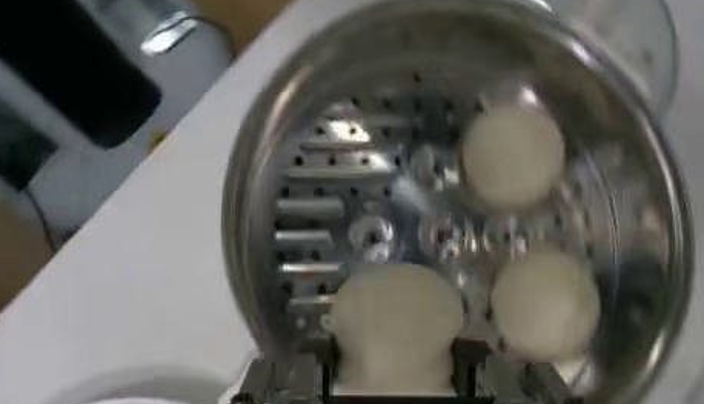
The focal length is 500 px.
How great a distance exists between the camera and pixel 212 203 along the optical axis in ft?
1.66

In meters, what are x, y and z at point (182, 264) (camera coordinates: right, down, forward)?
(-0.164, 0.061, 0.488)

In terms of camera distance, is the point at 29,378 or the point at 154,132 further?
the point at 154,132

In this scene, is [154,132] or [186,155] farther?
[154,132]

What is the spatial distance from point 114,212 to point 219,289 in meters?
0.12

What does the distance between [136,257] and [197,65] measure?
674mm

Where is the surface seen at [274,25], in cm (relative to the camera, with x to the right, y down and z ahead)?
(-8.3, -19.0, 55.6)

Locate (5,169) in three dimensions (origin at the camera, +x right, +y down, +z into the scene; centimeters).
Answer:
(-65.8, -6.0, 97.5)

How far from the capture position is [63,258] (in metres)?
0.48

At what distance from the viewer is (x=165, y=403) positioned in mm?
443

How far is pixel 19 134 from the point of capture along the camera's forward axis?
0.99m

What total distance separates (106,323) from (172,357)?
69mm

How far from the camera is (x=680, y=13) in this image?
623mm

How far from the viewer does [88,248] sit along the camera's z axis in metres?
0.48

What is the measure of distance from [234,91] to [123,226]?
175 millimetres

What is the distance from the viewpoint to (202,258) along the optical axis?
1.611 feet

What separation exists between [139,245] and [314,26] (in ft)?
0.96

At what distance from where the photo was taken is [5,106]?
1.00m

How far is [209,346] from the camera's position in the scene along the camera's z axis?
1.554 feet

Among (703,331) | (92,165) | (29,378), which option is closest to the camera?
(29,378)

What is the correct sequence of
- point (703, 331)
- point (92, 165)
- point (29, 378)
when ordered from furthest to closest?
point (92, 165) → point (703, 331) → point (29, 378)

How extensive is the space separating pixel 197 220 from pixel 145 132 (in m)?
0.59

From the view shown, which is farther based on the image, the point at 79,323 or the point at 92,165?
the point at 92,165
